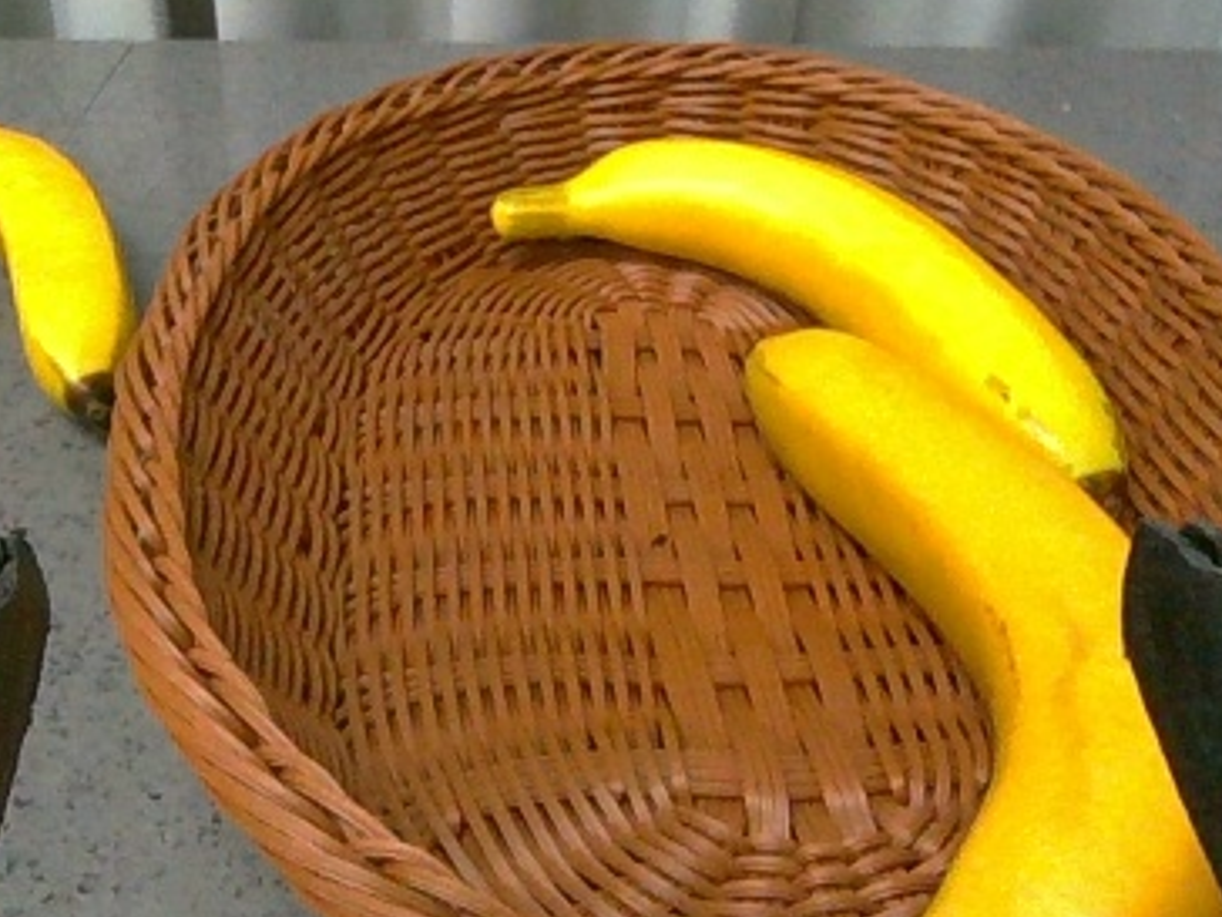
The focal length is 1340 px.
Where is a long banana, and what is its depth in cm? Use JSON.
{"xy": [837, 263], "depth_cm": 37.1}
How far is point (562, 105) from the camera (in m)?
0.428
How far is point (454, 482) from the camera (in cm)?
33.7
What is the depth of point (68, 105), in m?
0.575
